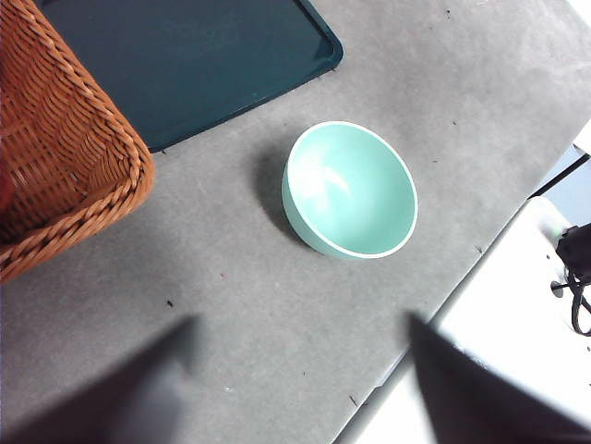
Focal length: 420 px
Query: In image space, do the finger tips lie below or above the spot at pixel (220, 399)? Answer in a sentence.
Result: The finger tips appear above the spot at pixel (220, 399) in the picture.
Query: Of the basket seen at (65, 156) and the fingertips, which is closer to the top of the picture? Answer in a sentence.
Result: The basket seen at (65, 156) is closer to the top edge than the fingertips.
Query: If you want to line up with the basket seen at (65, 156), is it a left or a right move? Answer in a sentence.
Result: To reach the basket seen at (65, 156), the hand has to go left.
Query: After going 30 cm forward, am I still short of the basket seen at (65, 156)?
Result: no
